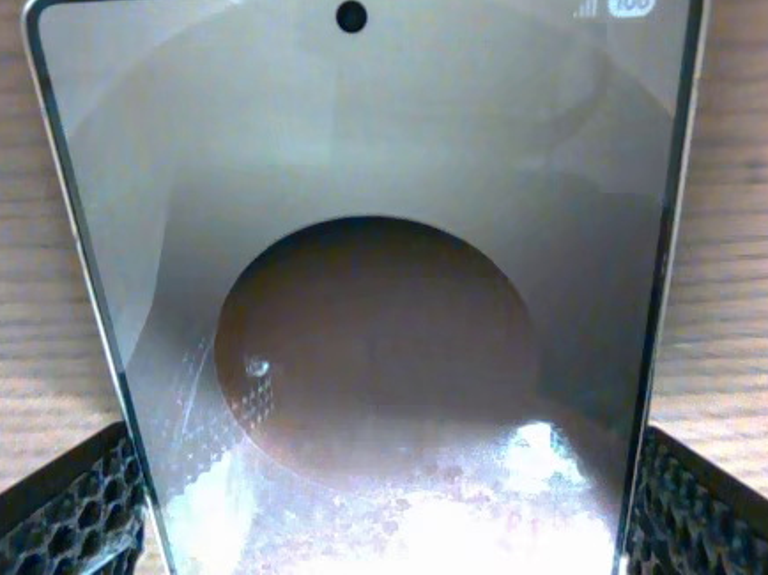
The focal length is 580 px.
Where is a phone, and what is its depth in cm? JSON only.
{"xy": [370, 142], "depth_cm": 7.7}
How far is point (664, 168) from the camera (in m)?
0.085
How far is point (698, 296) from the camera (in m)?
0.096
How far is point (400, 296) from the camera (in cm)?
8.7
